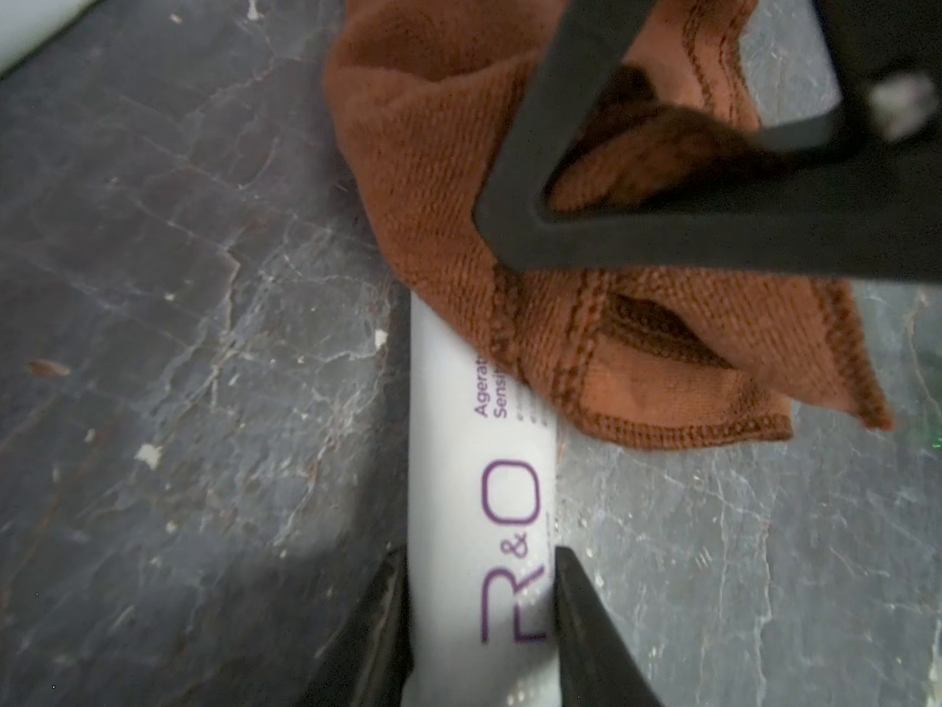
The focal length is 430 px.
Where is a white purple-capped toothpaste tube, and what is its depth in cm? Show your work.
Location: (480, 514)
Edges: (408, 513), (553, 513)
Size in the image = 553 − 408 = 145 px
Real size ≈ 2.9 cm
Depth = focal length × real size / size in the image = 430 × 2.9 / 145 = 8.6 cm
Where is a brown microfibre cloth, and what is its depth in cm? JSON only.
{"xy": [416, 68], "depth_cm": 10.1}
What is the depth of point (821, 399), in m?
0.09
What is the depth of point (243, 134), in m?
0.11
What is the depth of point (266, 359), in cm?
10.0
